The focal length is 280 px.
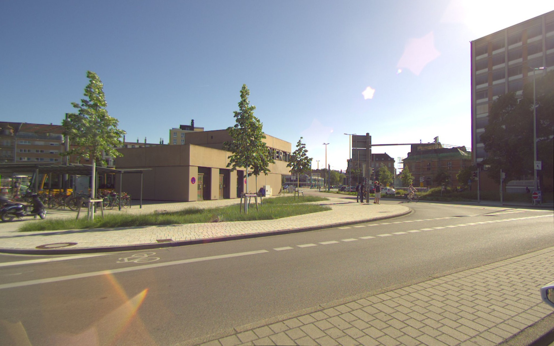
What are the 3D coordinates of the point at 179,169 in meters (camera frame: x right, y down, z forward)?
(-8.20, -0.43, 23.49)

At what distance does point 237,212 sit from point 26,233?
22.5 ft

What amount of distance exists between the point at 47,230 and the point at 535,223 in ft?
54.2

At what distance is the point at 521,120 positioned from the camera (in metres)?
41.1

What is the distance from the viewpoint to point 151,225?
1013cm

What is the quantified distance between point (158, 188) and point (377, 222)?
19.7m

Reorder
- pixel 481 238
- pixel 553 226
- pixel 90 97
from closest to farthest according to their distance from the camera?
pixel 481 238 < pixel 553 226 < pixel 90 97

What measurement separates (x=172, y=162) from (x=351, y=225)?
1820cm

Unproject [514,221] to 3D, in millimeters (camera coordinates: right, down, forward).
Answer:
(8832, 1681, 10680)

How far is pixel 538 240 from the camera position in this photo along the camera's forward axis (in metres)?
7.07

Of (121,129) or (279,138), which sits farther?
(279,138)

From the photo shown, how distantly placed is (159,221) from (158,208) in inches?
214

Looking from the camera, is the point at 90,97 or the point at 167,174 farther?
the point at 167,174

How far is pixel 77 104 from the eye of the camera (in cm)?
1099

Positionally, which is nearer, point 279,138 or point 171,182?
point 171,182

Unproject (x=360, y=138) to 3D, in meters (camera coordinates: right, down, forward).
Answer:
(7.60, -3.32, 26.51)

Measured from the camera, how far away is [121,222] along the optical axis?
422 inches

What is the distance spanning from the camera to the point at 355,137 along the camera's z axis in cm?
2651

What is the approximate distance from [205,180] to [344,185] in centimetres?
4206

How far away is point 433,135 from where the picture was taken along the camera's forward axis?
2874 cm

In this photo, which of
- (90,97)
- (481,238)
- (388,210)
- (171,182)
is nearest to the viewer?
(481,238)

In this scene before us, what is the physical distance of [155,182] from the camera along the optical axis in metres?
24.6

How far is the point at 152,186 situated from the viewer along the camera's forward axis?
2478 centimetres
